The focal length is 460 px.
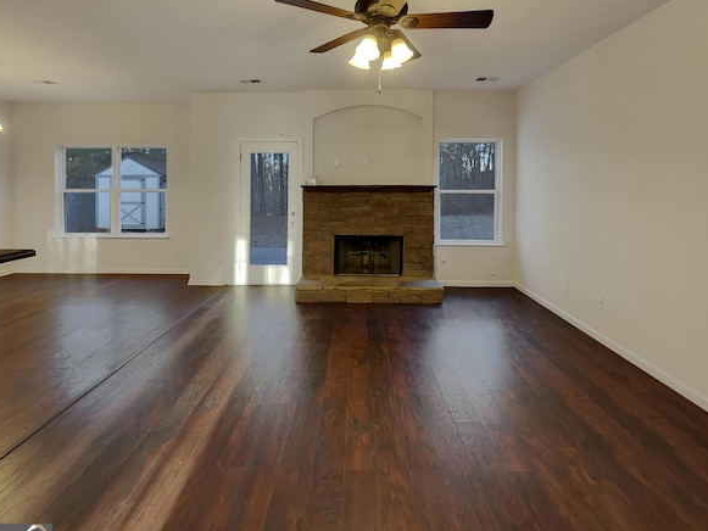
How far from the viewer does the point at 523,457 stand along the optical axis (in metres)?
2.29

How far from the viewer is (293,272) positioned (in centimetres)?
690

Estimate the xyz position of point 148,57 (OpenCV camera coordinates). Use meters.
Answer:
(-2.20, -2.22, 4.94)

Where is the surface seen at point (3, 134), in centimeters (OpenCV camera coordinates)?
(-547, -205, 724)

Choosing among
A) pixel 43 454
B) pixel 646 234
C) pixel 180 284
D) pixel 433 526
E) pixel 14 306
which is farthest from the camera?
pixel 180 284

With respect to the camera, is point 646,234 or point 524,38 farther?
point 524,38

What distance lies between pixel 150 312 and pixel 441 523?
4266mm

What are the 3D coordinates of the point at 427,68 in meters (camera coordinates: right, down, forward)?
(0.85, -2.28, 5.36)

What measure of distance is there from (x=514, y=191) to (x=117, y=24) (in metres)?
5.18

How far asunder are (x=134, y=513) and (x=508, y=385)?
2.35 metres

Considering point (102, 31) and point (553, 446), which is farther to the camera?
point (102, 31)

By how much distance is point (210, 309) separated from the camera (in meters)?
5.33

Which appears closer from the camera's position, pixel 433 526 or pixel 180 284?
pixel 433 526

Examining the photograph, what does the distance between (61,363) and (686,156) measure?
15.4 feet

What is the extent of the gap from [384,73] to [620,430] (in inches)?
182

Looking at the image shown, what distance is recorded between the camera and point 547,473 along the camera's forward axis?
2.16m

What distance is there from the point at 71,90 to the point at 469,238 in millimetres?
6051

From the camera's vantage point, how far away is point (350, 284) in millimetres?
5937

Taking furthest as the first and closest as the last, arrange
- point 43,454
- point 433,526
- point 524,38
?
1. point 524,38
2. point 43,454
3. point 433,526

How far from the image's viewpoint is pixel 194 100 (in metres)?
6.71

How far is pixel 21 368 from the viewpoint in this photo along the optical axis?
11.2 feet

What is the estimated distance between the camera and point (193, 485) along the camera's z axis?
6.73 ft

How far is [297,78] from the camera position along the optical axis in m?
5.80
